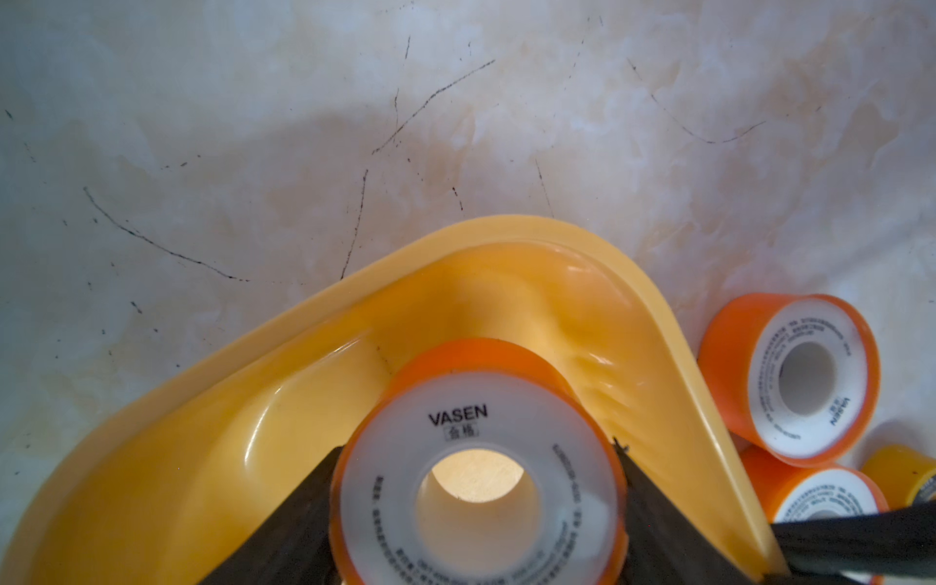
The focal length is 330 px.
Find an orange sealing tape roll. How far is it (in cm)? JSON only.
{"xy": [788, 352], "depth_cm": 14.3}
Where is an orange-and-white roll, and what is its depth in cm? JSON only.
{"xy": [801, 494], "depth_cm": 14.8}
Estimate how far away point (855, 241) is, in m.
0.167
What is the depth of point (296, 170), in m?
0.126
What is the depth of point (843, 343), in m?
0.146
